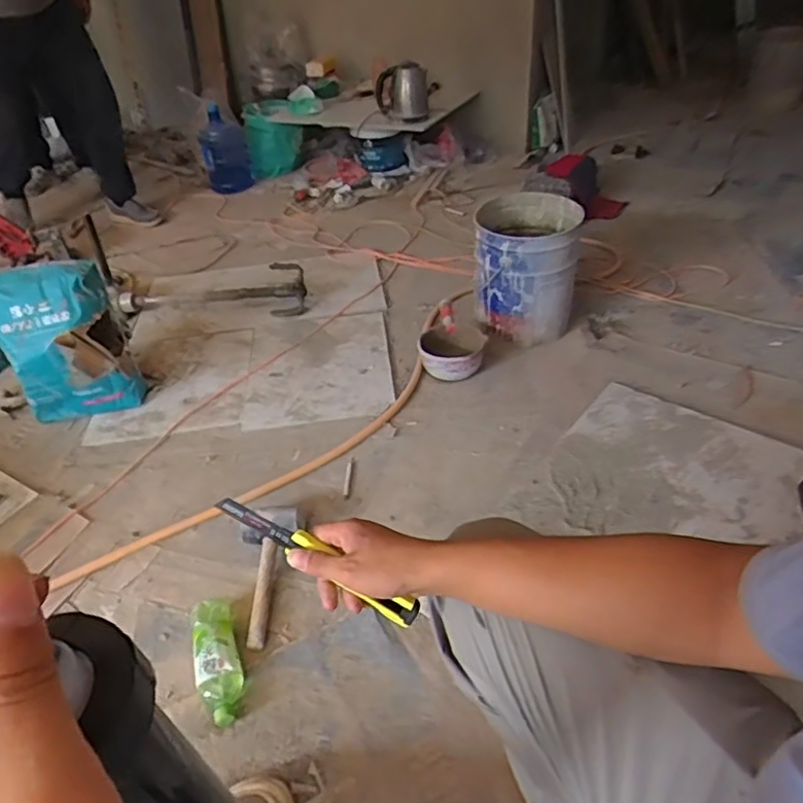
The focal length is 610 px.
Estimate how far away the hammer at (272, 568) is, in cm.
115.2
